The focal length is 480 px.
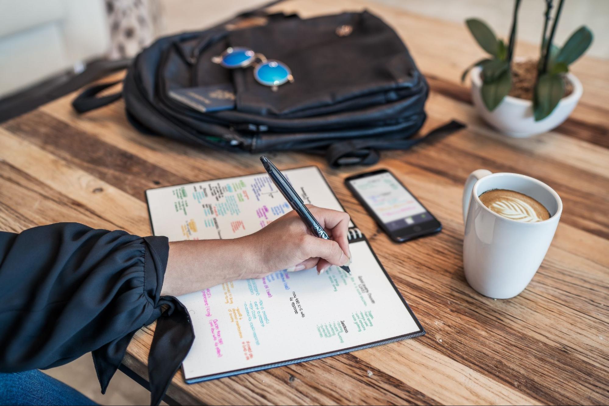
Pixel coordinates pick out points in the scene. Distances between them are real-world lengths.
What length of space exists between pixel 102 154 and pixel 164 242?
0.35 m

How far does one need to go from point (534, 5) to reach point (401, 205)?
133 inches

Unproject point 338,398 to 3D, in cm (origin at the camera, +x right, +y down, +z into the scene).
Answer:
(4, 21, 50)

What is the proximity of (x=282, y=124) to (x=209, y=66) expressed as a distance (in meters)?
0.24

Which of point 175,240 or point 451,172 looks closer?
point 175,240

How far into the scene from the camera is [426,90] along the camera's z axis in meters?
0.91

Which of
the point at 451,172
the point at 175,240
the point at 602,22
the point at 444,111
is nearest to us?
the point at 175,240

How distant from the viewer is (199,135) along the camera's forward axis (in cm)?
86

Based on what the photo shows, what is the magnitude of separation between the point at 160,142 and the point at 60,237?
38cm

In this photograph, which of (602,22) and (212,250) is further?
(602,22)

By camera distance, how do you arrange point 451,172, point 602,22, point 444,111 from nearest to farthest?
1. point 451,172
2. point 444,111
3. point 602,22

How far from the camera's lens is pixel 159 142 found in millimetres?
904

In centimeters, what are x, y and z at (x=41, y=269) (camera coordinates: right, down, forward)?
(-29, 7, 54)

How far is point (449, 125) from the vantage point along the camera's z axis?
940mm

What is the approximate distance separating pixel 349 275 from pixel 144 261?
0.26 meters

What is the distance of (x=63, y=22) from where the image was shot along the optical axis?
6.78 feet

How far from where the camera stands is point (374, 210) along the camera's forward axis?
75cm

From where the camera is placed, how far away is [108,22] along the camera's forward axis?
2.29m

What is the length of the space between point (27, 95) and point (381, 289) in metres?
2.13

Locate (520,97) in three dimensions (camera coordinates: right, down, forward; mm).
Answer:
(403, -196, 893)

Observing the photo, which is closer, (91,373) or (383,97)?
(383,97)

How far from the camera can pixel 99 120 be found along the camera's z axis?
0.95 meters

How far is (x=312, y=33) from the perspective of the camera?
41.8 inches
